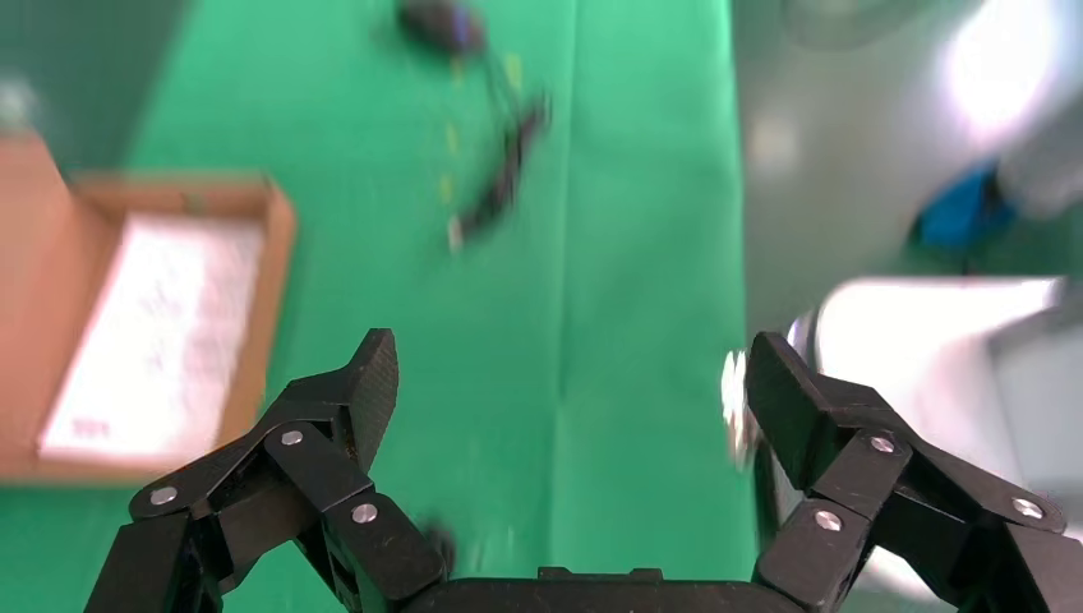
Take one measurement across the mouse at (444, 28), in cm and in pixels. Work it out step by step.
True size ≈ 7.8 cm
Opposite edges: (404, 28), (484, 28)
Size in the image = 484 - 404 = 80 px
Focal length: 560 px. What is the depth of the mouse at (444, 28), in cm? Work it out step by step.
Depth = focal length * true size / size in the image = 560 * 7.8 / 80 = 54.6 cm
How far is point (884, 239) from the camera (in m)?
0.481
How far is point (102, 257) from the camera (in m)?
0.461
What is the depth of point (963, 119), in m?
0.532
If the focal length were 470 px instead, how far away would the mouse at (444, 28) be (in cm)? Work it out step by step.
Depth = focal length * true size / size in the image = 470 * 7.8 / 80 = 45.8 cm
